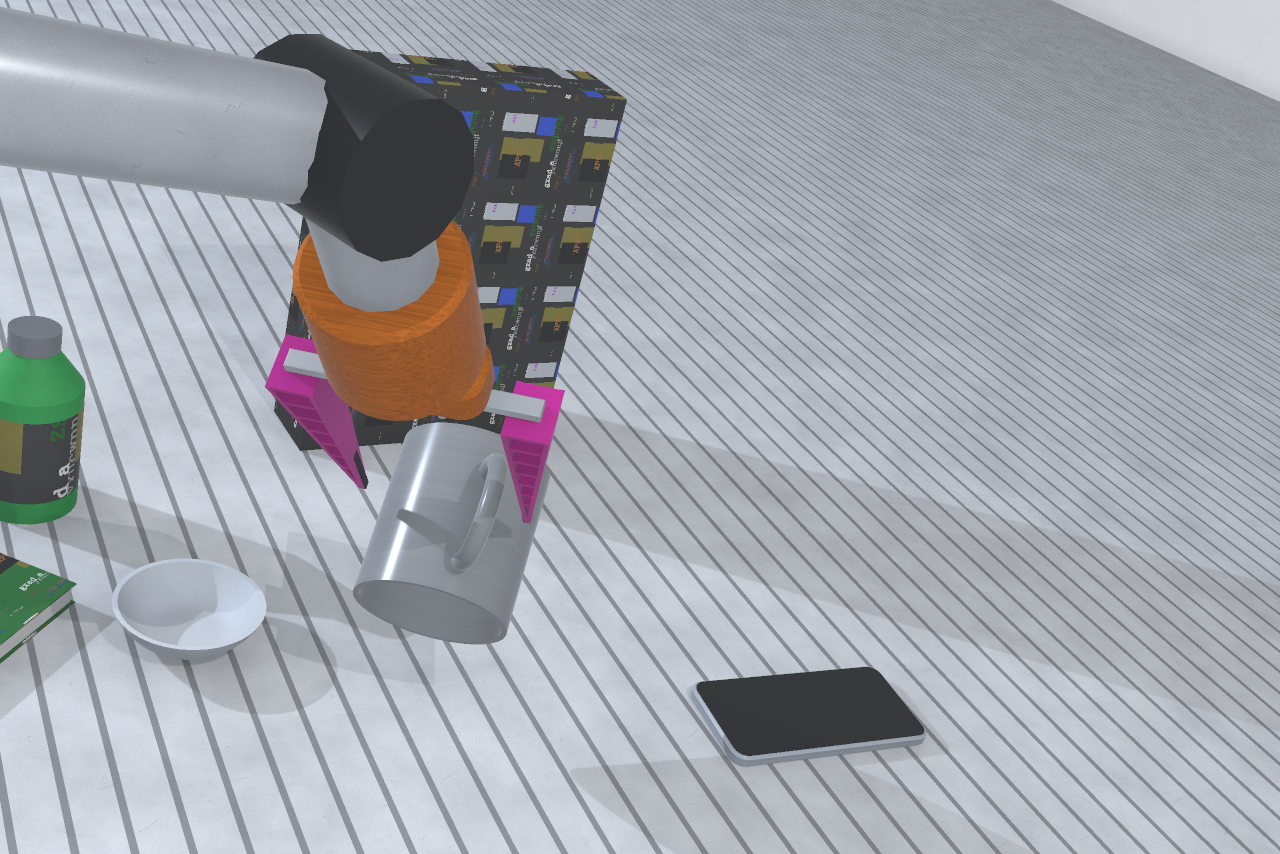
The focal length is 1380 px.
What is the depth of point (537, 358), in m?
1.079
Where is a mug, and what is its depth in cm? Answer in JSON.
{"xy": [449, 538], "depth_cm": 71.7}
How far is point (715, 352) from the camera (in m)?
1.351
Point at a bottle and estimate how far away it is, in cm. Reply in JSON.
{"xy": [38, 423], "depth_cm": 82.5}
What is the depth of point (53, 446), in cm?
83.9
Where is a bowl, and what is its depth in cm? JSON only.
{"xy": [188, 607], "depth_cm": 82.1}
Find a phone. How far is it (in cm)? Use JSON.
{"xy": [806, 715], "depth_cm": 87.4}
